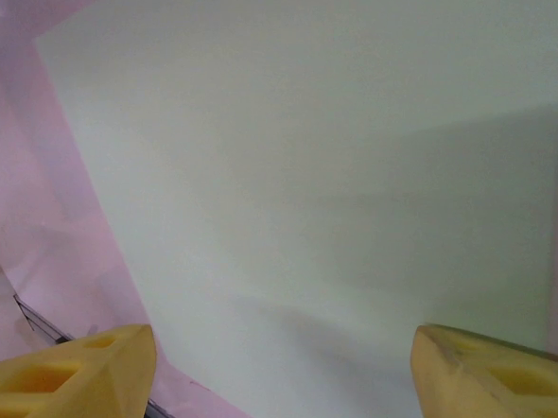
hey which is further back, point (x=15, y=304) or point (x=123, y=287) It's point (x=15, y=304).
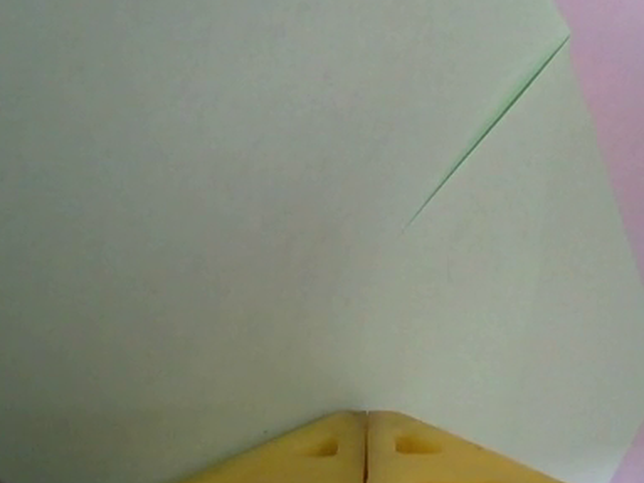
hey which is further back, point (x=550, y=103) or point (x=204, y=411) It's point (x=550, y=103).
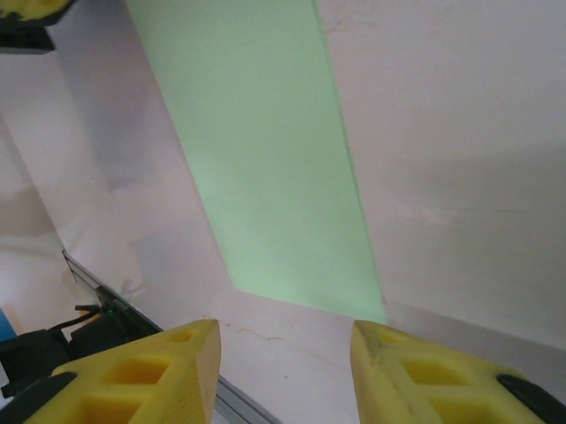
hey which is further back, point (x=466, y=117) or point (x=151, y=180) It's point (x=151, y=180).
